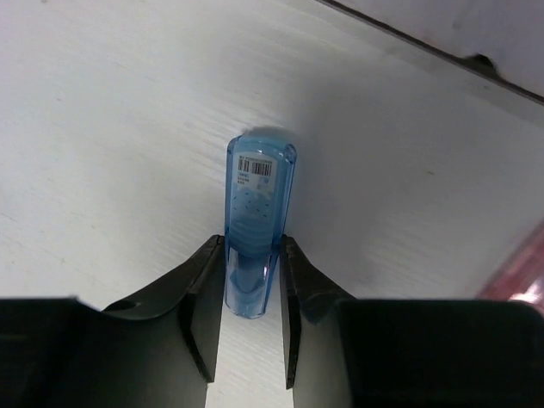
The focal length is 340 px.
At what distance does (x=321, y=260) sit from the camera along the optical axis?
5.93 inches

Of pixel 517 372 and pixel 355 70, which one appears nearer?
pixel 517 372

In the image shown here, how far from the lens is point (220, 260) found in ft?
0.407

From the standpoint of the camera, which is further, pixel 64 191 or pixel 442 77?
pixel 64 191

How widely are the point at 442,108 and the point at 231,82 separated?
7.9cm

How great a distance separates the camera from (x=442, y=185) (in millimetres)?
129

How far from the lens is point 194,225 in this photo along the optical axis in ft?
0.522

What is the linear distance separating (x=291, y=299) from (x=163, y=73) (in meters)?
0.108

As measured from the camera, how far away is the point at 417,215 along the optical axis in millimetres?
135

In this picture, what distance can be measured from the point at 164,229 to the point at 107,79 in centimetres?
7.2

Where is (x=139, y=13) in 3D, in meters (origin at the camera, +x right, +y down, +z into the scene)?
(-0.053, -0.076, 0.132)

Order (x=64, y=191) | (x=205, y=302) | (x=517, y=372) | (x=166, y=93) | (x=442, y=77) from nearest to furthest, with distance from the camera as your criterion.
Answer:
(x=517, y=372)
(x=205, y=302)
(x=442, y=77)
(x=166, y=93)
(x=64, y=191)

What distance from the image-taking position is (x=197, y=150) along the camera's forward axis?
0.146 metres

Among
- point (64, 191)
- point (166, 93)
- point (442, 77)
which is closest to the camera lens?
point (442, 77)

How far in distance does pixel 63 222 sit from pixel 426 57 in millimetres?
185

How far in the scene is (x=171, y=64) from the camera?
13.6 centimetres

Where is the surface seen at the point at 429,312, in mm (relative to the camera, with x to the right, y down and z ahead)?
(16, 11, 33)

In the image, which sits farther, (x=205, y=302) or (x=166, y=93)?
(x=166, y=93)

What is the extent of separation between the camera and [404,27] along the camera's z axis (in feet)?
0.372

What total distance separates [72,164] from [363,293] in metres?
0.151

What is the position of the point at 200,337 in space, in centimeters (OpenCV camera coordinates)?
(-1.9, 3.5, 8.7)

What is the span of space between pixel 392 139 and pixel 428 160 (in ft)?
0.052

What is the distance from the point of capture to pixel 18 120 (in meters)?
0.161
